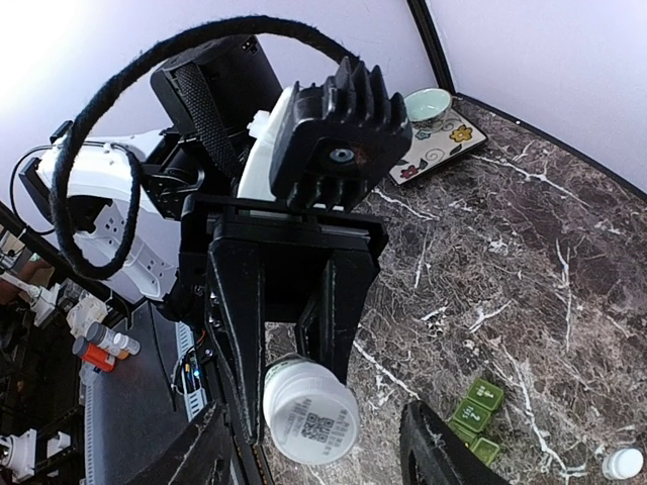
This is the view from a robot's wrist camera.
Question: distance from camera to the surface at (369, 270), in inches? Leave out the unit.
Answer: 6

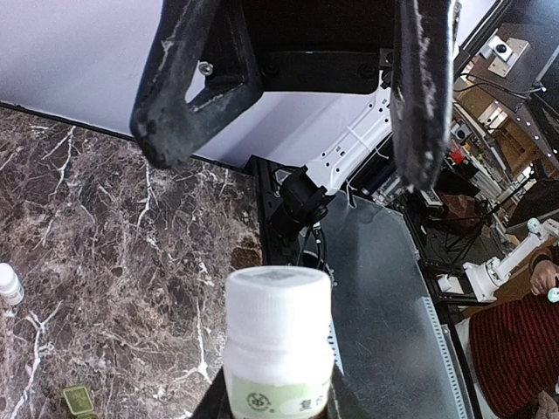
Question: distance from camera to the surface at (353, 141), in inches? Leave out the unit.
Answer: 17

